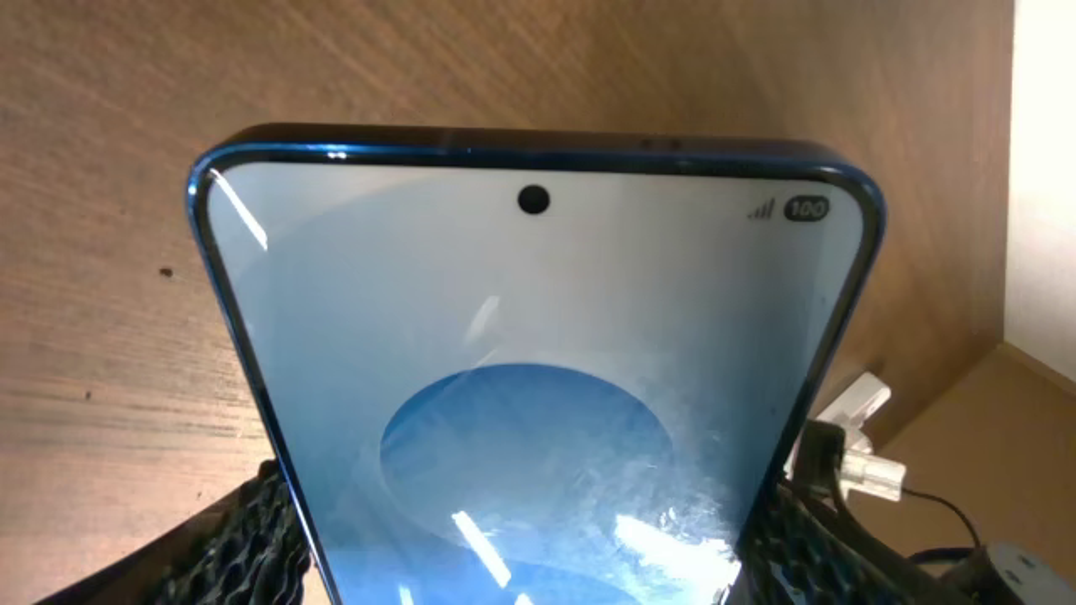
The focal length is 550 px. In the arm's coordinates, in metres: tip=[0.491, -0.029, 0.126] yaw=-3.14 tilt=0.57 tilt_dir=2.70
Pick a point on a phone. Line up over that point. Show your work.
Phone: at (540, 308)
Spot straight below the gripper: (533, 496)
Offset right in the image ≈ 0.000 m
Offset up in the image ≈ 0.043 m
Image right, in the arm's axes = (cos(yaw), sin(yaw)) = (cos(-3.14), sin(-3.14)) = (-1.000, -0.002)
Image up, in the arm's axes = (-sin(yaw), cos(yaw)) = (0.002, -1.000)
Move = offset right × image right + offset up × image up = 0.000 × (-1.000, -0.002) + 0.043 × (0.002, -1.000) = (0.000, -0.043) m
Target = tip + move = (0.491, -0.029) + (0.000, -0.043) = (0.491, -0.072) m
Distance to move = √(0.000² + (-0.043)²) = 0.043 m
Lined up before moving (within 0.02 m)? 0.043 ≥ 0.02, so no
